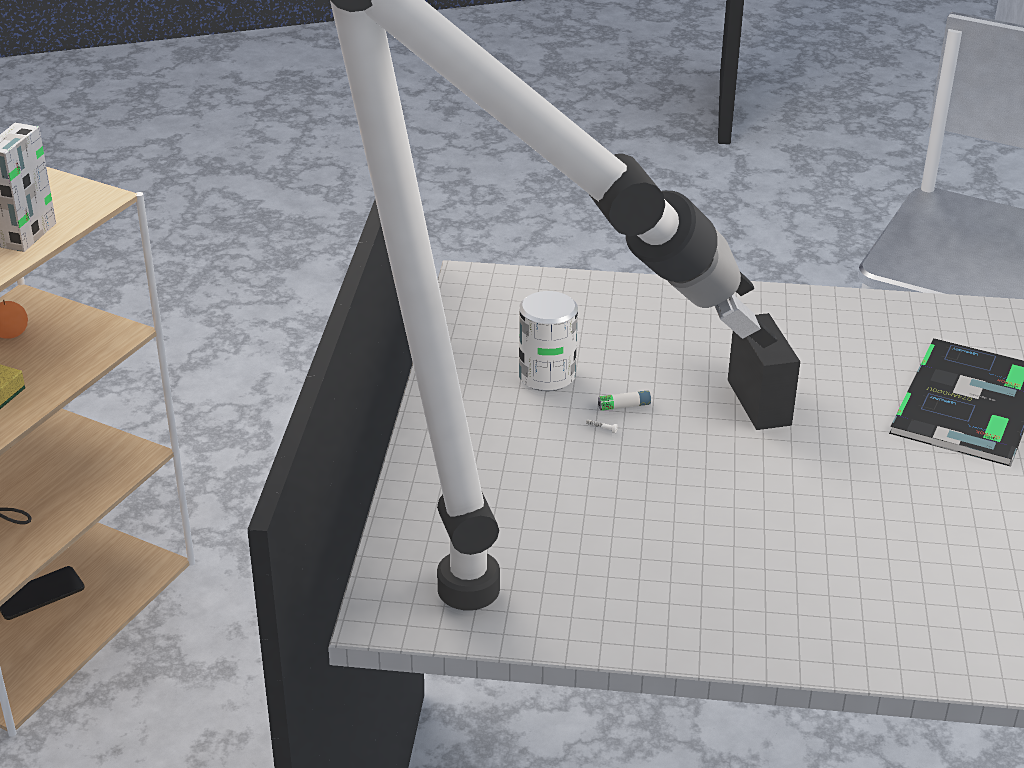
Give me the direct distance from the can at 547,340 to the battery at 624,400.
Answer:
About 0.12 meters
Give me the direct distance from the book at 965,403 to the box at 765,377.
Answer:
About 0.28 meters
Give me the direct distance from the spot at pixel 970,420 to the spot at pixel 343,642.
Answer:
About 0.84 meters
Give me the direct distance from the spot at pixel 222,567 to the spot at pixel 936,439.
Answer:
About 1.61 meters
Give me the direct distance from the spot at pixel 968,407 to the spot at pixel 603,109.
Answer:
About 2.91 meters
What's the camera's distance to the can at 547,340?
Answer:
About 2.02 meters
